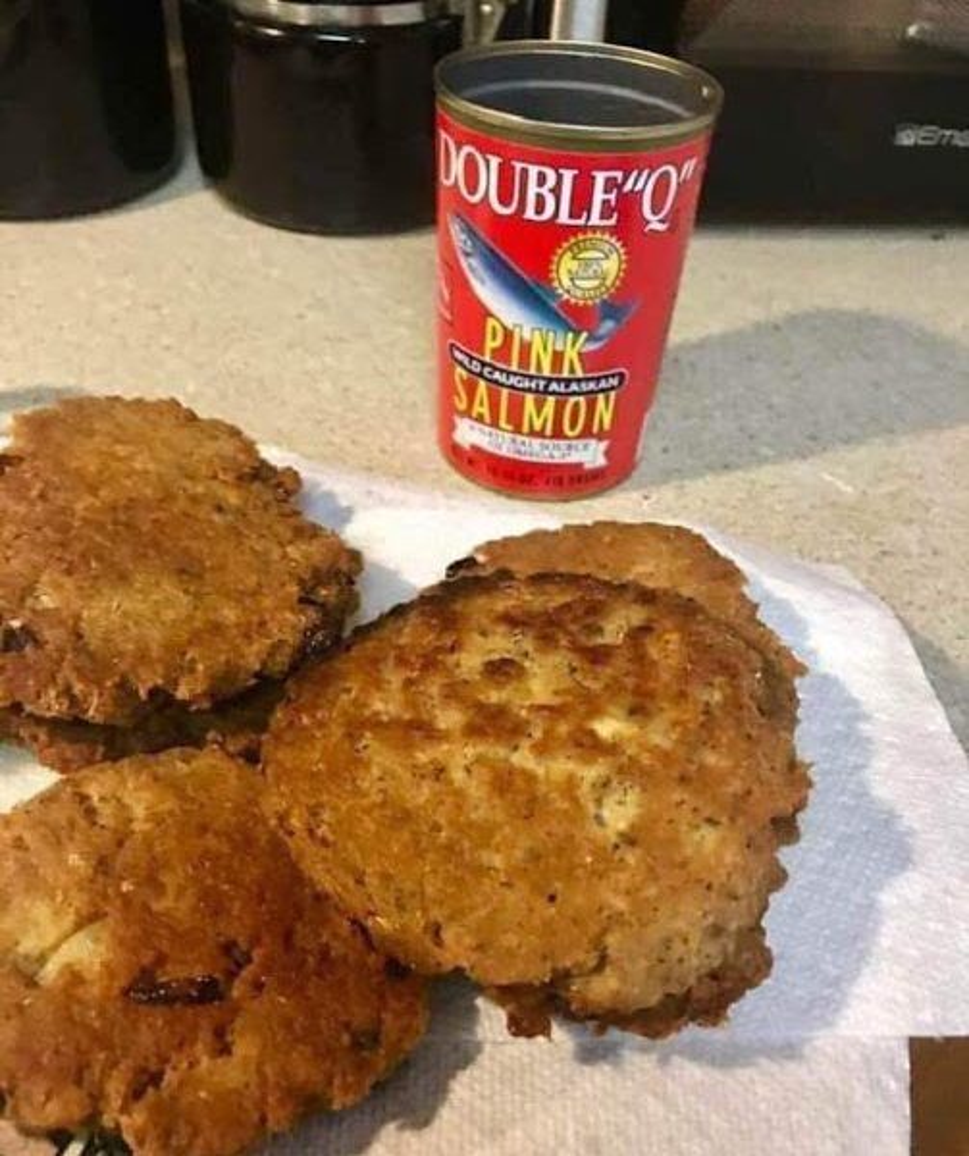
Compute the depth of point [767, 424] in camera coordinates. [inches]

25.9in

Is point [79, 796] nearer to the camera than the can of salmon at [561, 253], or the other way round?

point [79, 796]

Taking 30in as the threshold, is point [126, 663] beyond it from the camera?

nope

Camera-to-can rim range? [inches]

20.4in

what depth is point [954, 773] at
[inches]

20.0in

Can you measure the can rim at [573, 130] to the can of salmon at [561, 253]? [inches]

1.4in

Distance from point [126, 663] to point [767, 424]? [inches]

10.4in

